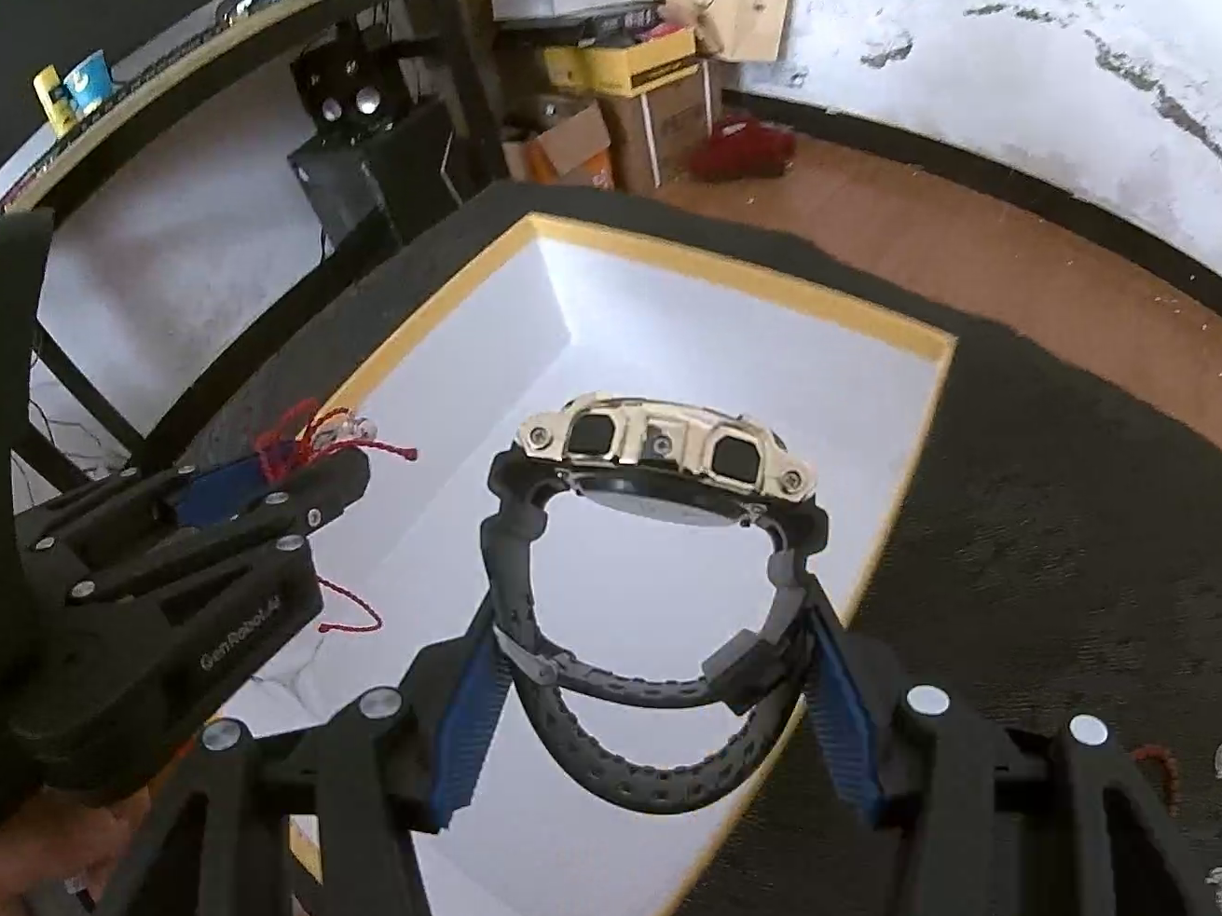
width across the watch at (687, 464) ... 6.0 cm
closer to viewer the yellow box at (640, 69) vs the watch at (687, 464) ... the watch
